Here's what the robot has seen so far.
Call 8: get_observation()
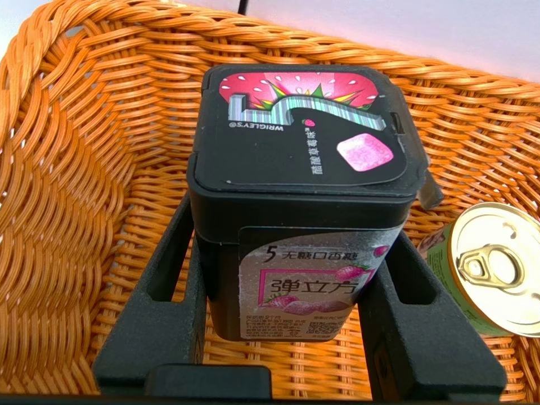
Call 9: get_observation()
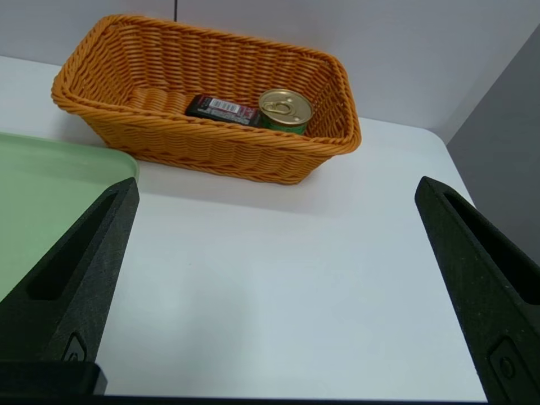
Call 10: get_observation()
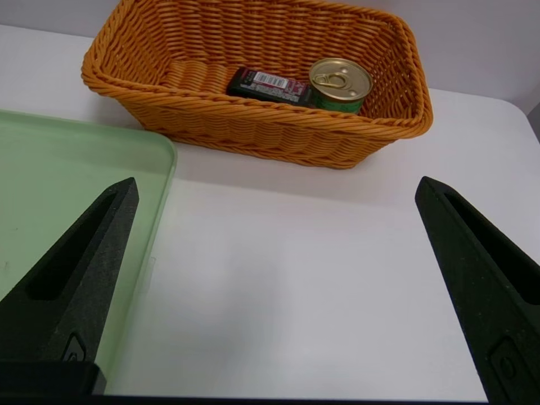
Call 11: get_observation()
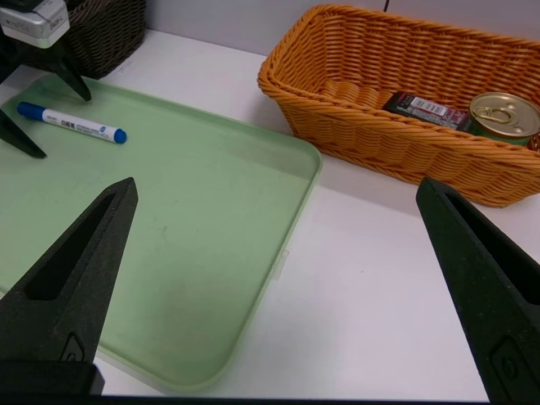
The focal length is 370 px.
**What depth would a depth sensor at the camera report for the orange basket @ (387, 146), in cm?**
34.0

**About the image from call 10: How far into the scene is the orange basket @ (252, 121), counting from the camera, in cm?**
30.8

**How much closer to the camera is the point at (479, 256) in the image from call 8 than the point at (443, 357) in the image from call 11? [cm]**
8.8

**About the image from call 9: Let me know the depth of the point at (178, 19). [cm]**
44.0

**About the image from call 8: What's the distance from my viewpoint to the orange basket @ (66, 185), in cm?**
14.7

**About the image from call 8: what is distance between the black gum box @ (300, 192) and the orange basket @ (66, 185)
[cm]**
12.2

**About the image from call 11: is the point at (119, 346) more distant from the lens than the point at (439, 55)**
No

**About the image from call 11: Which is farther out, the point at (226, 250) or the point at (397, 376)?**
point at (226, 250)

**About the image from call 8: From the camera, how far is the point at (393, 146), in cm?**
7.3

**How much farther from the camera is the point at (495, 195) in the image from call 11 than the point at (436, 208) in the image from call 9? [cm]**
22.9

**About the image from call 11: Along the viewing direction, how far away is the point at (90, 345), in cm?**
7.9

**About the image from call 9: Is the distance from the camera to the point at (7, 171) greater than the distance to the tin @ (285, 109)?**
No

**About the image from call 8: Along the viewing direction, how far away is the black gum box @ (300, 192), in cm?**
6.5

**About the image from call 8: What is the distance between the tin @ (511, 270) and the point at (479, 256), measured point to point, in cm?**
1.9

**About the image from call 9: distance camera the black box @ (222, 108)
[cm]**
39.6

